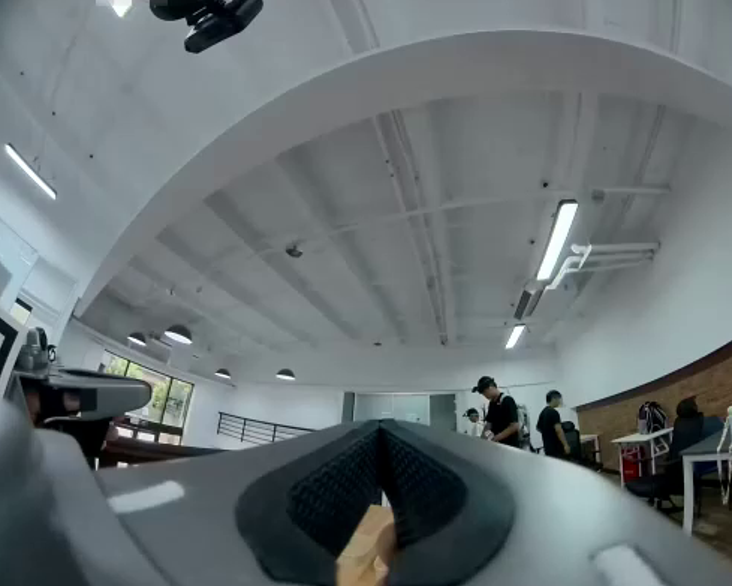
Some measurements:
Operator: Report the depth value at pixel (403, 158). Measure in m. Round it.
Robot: Approx. 2.00 m
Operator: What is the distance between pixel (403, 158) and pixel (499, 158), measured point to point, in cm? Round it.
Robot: Approx. 93 cm
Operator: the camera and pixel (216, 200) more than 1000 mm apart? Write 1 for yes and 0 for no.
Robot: 1
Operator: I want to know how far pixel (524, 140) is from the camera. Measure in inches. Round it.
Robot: Approx. 62 in
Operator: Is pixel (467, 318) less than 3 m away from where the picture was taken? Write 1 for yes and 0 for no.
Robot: 0
